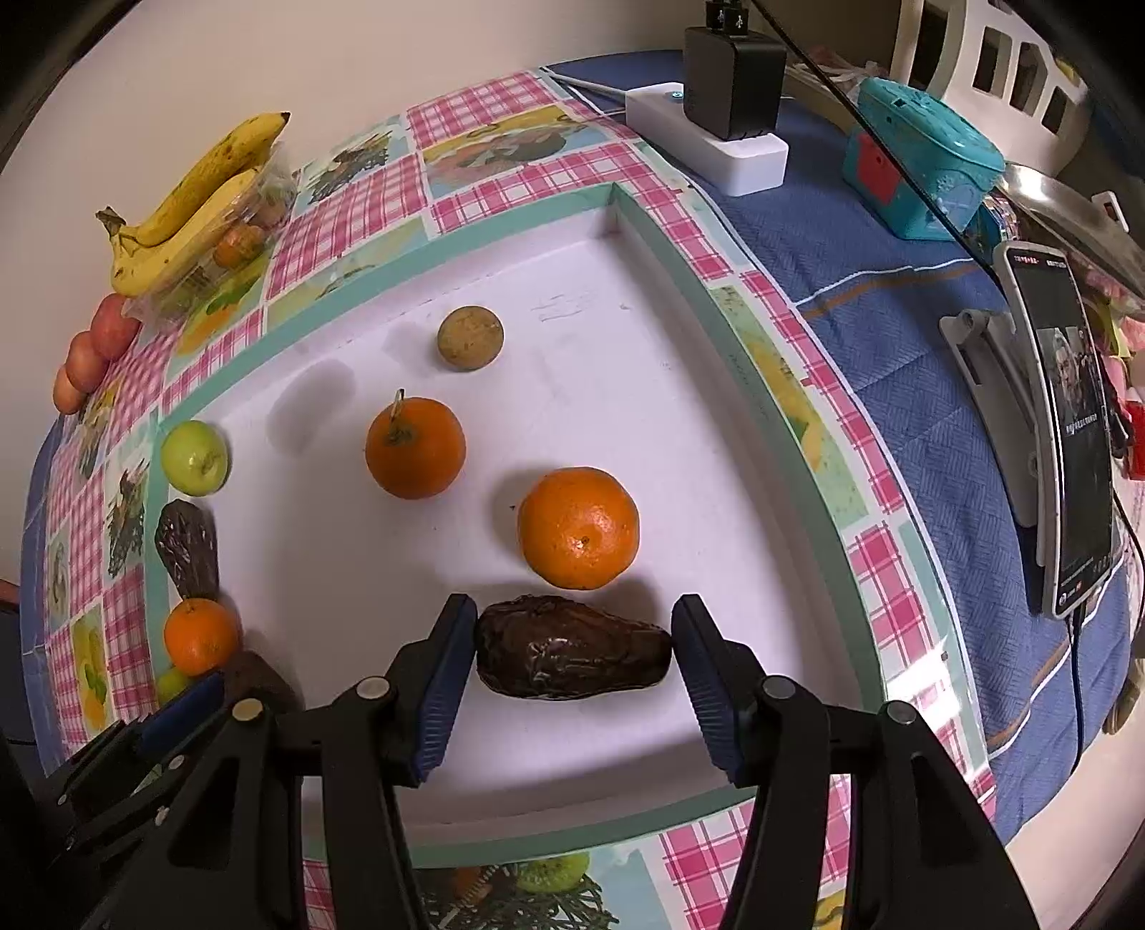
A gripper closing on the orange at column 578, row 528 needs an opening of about 3.5 cm.
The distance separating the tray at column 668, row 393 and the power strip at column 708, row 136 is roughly 16.5 cm.
